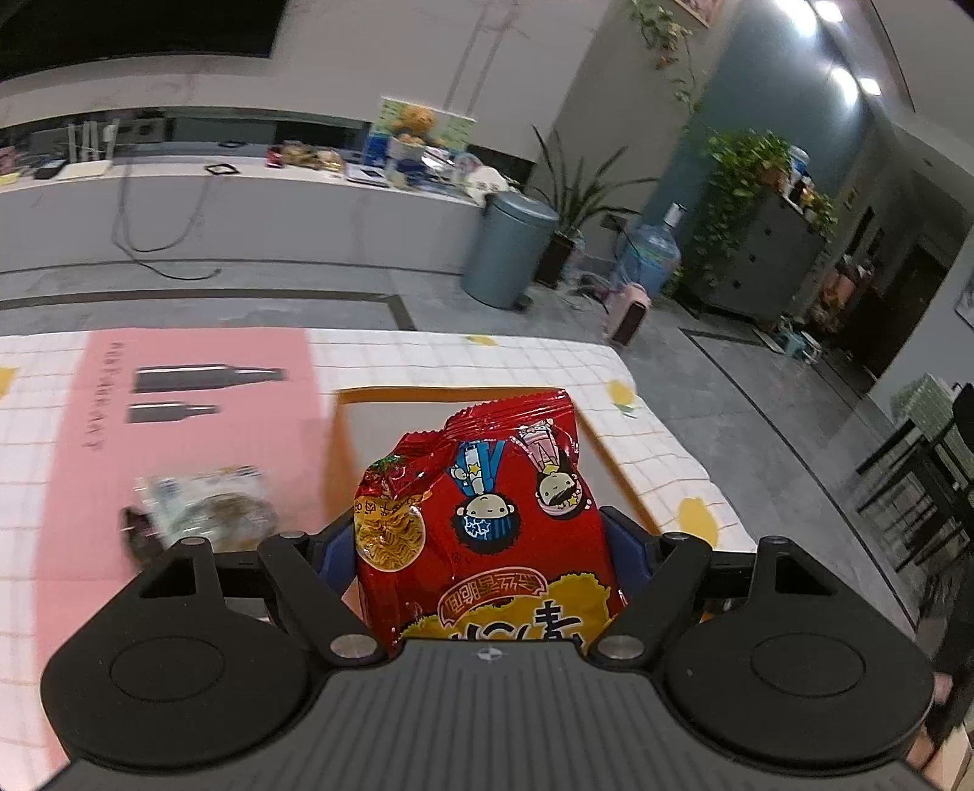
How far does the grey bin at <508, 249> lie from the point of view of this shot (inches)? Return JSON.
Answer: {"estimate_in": 58}
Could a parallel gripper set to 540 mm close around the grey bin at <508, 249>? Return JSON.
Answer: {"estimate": true}
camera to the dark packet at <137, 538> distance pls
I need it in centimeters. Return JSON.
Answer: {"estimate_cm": 24}
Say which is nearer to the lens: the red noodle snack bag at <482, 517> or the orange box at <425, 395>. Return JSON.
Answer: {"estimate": "red noodle snack bag"}
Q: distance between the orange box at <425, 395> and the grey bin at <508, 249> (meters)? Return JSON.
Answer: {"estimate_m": 1.26}
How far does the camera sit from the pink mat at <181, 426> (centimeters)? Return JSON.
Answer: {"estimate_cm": 35}
